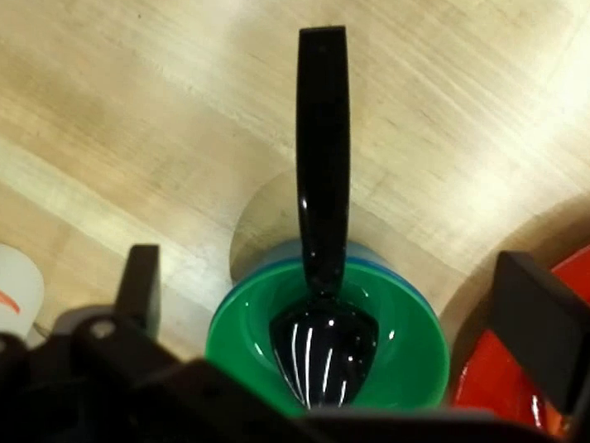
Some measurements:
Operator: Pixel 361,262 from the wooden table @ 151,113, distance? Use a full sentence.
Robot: The distance of pixel 361,262 from the wooden table @ 151,113 is about 13.4 centimeters.
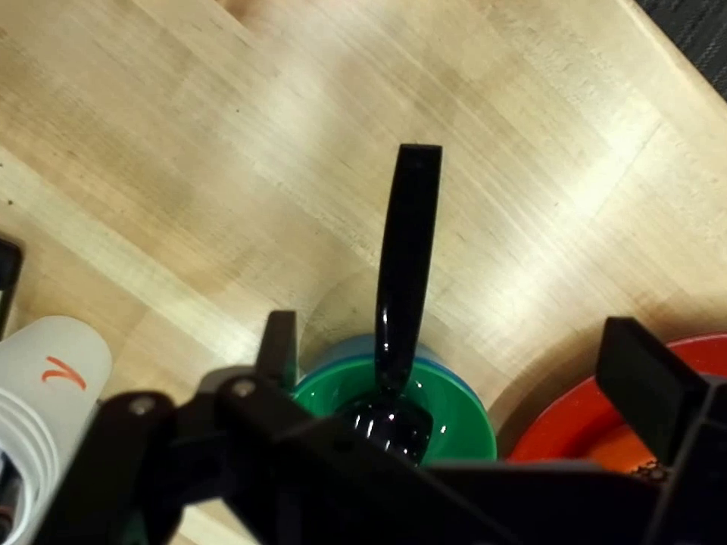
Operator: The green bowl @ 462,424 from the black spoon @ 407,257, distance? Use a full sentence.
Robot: The distance of the green bowl @ 462,424 from the black spoon @ 407,257 is about 13.0 centimeters.
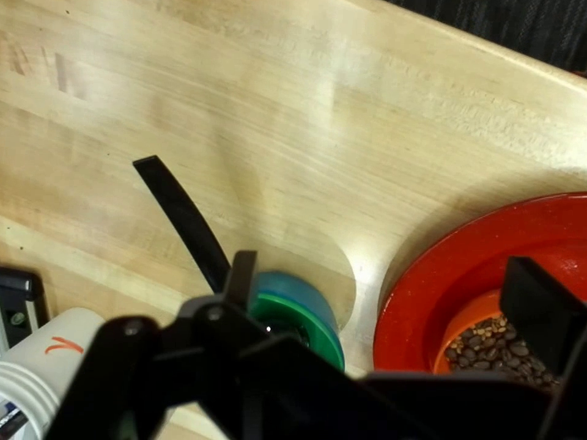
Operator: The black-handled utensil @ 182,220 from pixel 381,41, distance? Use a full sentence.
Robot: The distance of the black-handled utensil @ 182,220 from pixel 381,41 is about 16.3 centimeters.
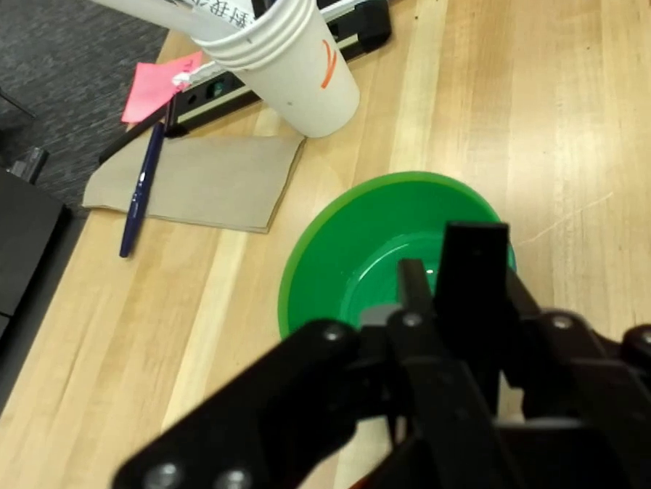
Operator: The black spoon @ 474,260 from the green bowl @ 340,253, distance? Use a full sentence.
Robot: The distance of the black spoon @ 474,260 from the green bowl @ 340,253 is about 16.4 centimeters.
